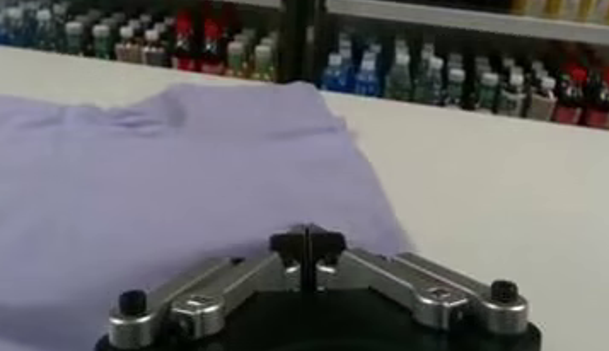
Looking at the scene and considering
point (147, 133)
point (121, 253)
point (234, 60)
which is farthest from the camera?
point (234, 60)

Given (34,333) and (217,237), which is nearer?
(34,333)

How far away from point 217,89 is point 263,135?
0.089 meters

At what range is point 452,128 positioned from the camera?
1.697 feet

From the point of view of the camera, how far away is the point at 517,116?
1351mm

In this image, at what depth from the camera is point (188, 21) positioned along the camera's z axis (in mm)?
1423

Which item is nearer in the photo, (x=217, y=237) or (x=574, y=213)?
(x=217, y=237)

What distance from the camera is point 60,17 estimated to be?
1.458m

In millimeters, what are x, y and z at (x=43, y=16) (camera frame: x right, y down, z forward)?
(-670, -410, 1428)

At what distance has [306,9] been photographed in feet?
4.153

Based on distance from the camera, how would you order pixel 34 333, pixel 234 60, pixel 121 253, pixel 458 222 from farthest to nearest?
1. pixel 234 60
2. pixel 458 222
3. pixel 121 253
4. pixel 34 333

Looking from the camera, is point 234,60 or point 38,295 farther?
point 234,60

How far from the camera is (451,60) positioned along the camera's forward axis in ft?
4.707

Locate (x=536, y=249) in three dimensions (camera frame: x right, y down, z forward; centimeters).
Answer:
(15.2, 4.8, 36.4)

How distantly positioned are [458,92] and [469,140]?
0.909 metres

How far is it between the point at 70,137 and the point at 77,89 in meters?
0.101

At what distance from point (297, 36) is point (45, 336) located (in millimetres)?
1079

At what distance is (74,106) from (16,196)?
0.142 m

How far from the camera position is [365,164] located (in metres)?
0.441

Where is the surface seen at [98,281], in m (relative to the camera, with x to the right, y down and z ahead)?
(-0.109, 0.056, 0.301)

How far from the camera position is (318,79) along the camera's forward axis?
1390mm

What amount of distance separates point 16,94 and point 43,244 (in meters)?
0.237

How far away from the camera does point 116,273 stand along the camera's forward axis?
30.7 centimetres
